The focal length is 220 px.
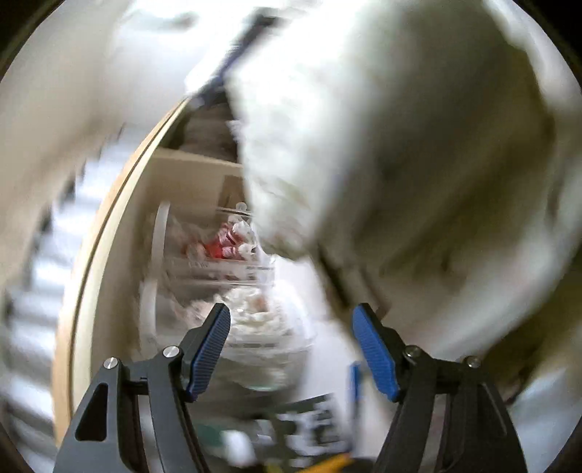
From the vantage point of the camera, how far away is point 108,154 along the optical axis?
0.69m

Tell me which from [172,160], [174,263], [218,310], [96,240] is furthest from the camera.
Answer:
[172,160]

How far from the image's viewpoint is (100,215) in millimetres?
199

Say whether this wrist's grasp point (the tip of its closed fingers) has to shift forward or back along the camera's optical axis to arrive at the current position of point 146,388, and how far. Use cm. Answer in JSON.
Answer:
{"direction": "back", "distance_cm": 7.4}

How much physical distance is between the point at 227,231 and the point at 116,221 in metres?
0.19

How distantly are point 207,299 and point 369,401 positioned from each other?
0.678ft

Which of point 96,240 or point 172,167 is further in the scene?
point 172,167

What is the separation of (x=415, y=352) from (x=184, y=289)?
242mm

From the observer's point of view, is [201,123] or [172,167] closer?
[172,167]

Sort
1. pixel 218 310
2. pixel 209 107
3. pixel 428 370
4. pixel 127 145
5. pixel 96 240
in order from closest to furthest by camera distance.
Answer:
pixel 428 370
pixel 218 310
pixel 96 240
pixel 209 107
pixel 127 145

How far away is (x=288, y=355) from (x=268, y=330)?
33 mm

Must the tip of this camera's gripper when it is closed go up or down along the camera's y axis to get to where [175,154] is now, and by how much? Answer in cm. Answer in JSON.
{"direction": "up", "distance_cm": 19.5}

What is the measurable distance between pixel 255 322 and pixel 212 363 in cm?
14.7

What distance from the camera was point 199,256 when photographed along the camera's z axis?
0.32 m

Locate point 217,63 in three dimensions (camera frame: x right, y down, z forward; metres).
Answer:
(-0.132, -0.345, 0.293)

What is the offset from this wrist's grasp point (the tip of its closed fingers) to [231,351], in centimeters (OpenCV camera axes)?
(-5.2, 6.1, 5.7)

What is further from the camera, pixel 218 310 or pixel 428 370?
pixel 218 310

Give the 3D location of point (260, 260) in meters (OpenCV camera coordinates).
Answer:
(-0.041, 0.017, 0.324)

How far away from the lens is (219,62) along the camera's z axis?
11.43 inches

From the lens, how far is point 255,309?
24.3cm

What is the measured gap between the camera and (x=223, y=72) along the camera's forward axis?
305 mm

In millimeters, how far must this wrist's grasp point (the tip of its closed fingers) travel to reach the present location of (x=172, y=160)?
321

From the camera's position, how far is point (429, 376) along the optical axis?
5.4 cm

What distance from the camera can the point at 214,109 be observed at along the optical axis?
0.44 meters

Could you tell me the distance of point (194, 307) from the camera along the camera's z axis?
22.2 centimetres

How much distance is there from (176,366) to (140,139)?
4.152 ft

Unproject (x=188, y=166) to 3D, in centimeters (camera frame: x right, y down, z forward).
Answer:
(-16.8, -13.9, 33.1)
